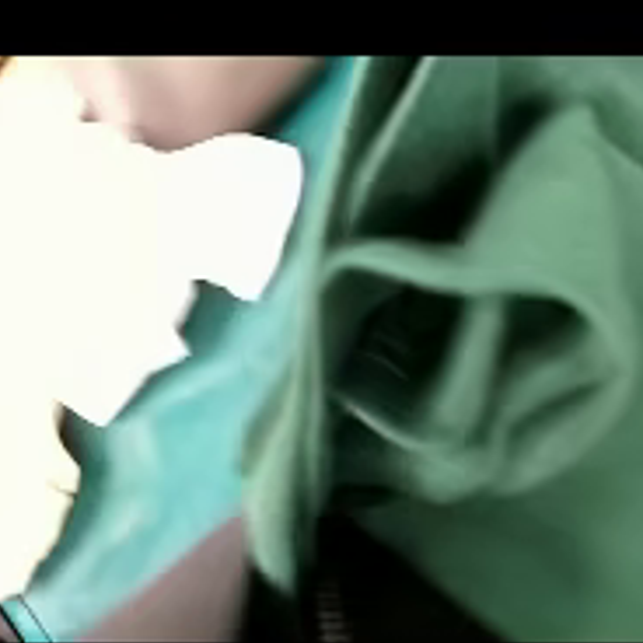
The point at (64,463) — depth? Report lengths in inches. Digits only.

19

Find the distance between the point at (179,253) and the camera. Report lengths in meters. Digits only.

0.46

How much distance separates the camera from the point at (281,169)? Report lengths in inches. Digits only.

17

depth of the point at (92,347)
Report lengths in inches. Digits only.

19

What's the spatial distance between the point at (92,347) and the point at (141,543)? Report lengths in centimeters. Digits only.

12

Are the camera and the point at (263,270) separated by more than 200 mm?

Yes

